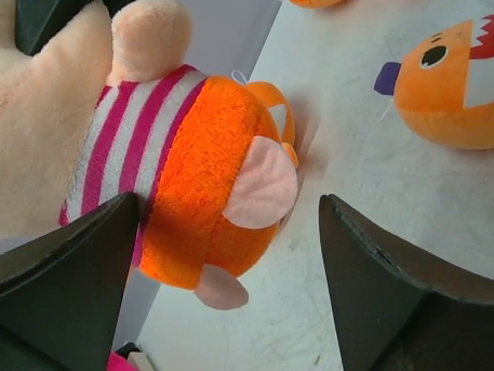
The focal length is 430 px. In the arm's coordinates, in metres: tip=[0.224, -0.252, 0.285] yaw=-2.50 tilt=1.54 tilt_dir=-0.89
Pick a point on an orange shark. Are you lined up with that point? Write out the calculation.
Orange shark: at (482, 81)
Going straight down, the gripper lands at: (229, 202)
Offset right in the image ~ 0.052 m
Offset up in the image ~ 0.146 m
Image right, in the arm's axes = (cos(yaw), sin(yaw)) = (cos(-2.50), sin(-2.50)) = (-0.801, -0.598)
Image up, in the arm's axes = (-sin(yaw), cos(yaw)) = (0.598, -0.801)
Move = offset right * image right + offset up * image up = 0.052 * (-0.801, -0.598) + 0.146 * (0.598, -0.801) = (0.046, -0.148) m
Target = tip + move = (0.224, -0.252) + (0.046, -0.148) = (0.270, -0.400) m
Distance to move = sqrt(0.046**2 + (-0.148)**2) = 0.155 m
Lined up (within 0.02 m)? 0.155 >= 0.02, so no
